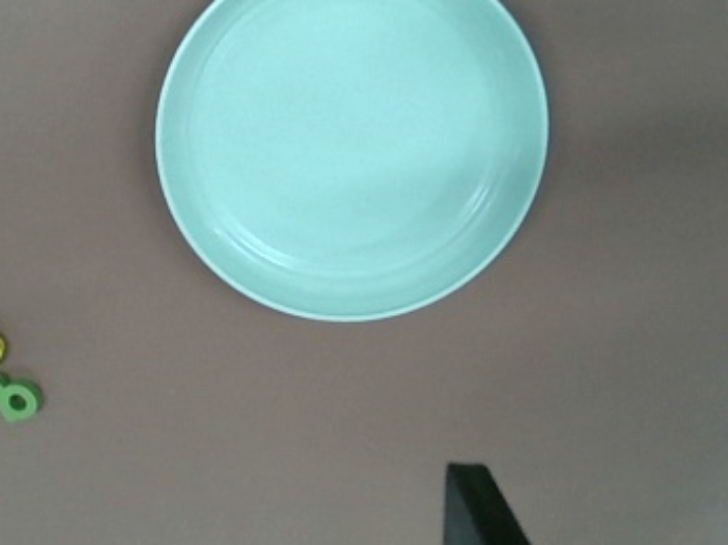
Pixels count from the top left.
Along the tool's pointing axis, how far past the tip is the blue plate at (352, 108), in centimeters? ~27.1 cm
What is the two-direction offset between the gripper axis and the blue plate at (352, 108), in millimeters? Right by 58 mm; up by 68 mm
